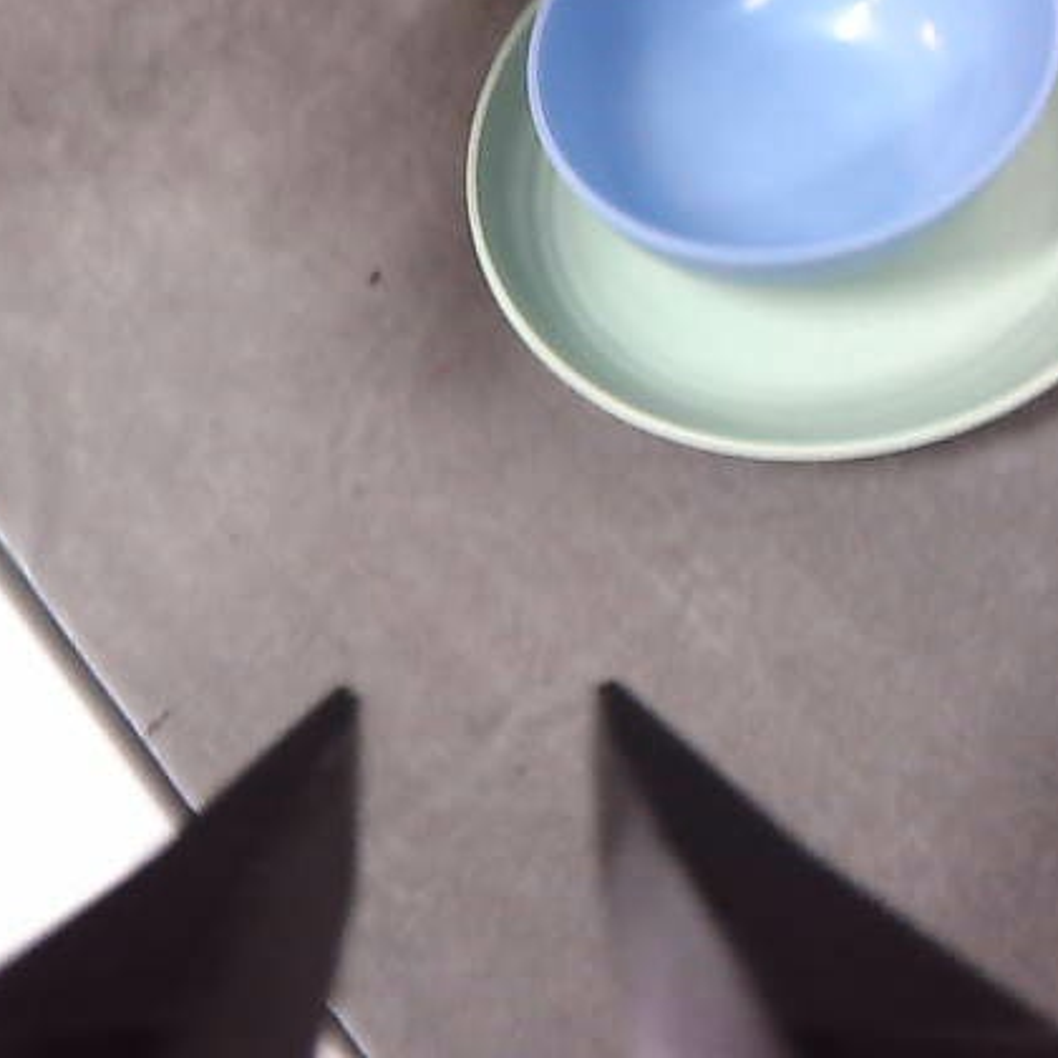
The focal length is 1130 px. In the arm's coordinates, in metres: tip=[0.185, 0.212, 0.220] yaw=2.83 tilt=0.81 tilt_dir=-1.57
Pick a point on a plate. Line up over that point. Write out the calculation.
Plate: pixel (855, 353)
Where the gripper would land: (701, 841)
Error right in the picture ~ 0.053 m
Error up in the picture ~ 0.126 m
Picture right, in the arm's axes = (cos(yaw), sin(yaw)) = (cos(2.83), sin(2.83)) = (-0.952, 0.307)
Picture up, in the arm's axes = (-sin(yaw), cos(yaw)) = (-0.307, -0.952)
Move = error right * picture right + error up * picture up = 0.053 * (-0.952, 0.307) + 0.126 * (-0.307, -0.952) = (-0.089, -0.104) m
Goal = tip + move = (0.185, 0.212) + (-0.089, -0.104) = (0.096, 0.108) m
Distance to move = sqrt((-0.089)**2 + (-0.104)**2) = 0.137 m
Lined up to begin with (within 0.02 m)? 0.137 >= 0.02, so no
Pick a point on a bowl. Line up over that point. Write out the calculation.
Bowl: pixel (797, 54)
Where the gripper would land: (701, 841)
Error right in the picture ~ 0.048 m
Error up in the picture ~ 0.229 m
Picture right, in the arm's axes = (cos(yaw), sin(yaw)) = (cos(2.83), sin(2.83)) = (-0.952, 0.307)
Picture up, in the arm's axes = (-sin(yaw), cos(yaw)) = (-0.307, -0.952)
Move = error right * picture right + error up * picture up = 0.048 * (-0.952, 0.307) + 0.229 * (-0.307, -0.952) = (-0.116, -0.203) m
Goal = tip + move = (0.185, 0.212) + (-0.116, -0.203) = (0.069, 0.009) m
Distance to move = sqrt((-0.116)**2 + (-0.203)**2) = 0.234 m
Lined up to begin with (within 0.02 m)? 0.234 >= 0.02, so no
